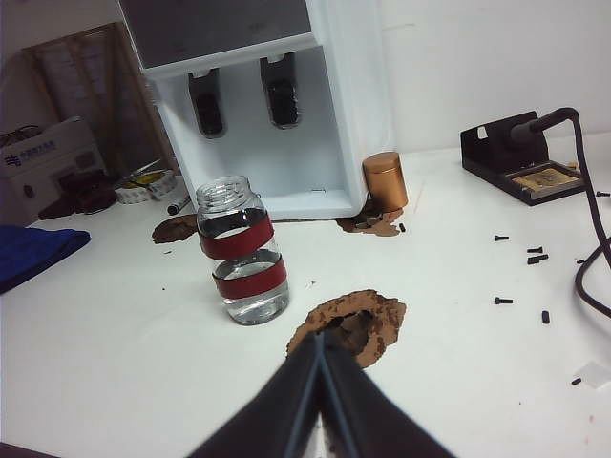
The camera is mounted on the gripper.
Pixel (148, 143) is at a depth of 196.5 cm.
The camera depth at pixel (130, 53) is 178.7 cm.
Pixel (500, 103) is at a depth of 66.3 cm.
Pixel (408, 281) sits 40.9 cm from the camera.
In this image, the depth of pixel (286, 49) is roughly 46.6 cm.
